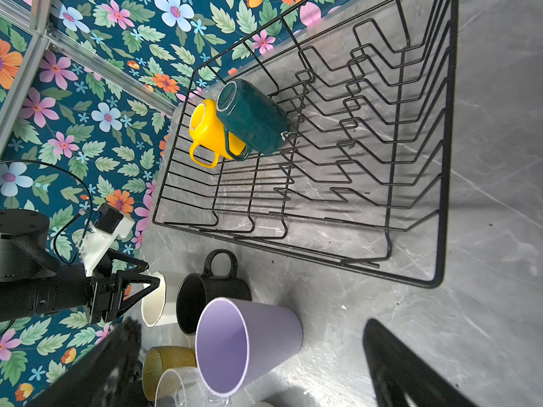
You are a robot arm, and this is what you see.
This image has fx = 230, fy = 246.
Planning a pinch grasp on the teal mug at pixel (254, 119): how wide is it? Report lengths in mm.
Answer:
Just about 102 mm.
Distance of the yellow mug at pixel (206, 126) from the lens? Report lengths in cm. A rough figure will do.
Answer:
The camera is 41 cm from the yellow mug at pixel (206, 126).
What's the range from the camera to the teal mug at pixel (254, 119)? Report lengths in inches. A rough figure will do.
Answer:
About 14 in.
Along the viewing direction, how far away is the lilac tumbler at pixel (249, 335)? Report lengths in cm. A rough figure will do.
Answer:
I'd say 23 cm.
